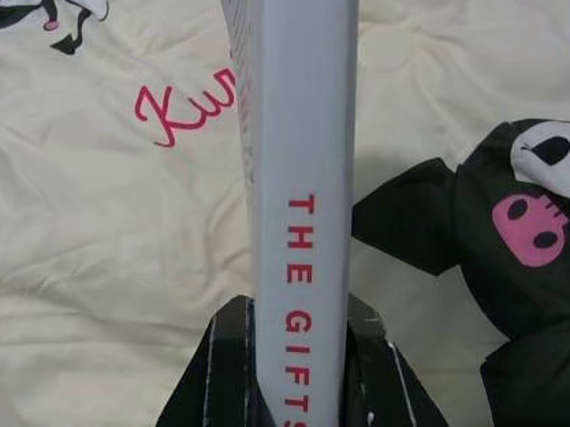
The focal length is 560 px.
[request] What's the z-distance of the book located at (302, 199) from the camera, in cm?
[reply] 7
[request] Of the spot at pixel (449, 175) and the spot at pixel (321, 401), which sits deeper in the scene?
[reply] spot at pixel (449, 175)
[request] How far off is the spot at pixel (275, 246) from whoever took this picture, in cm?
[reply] 7
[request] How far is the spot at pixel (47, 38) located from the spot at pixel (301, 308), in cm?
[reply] 38
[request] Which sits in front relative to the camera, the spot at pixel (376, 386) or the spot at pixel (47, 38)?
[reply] spot at pixel (376, 386)
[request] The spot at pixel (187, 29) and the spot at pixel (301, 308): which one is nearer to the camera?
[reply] spot at pixel (301, 308)
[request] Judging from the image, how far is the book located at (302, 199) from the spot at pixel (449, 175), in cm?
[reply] 26
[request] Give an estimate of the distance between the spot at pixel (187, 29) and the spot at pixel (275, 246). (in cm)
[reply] 34
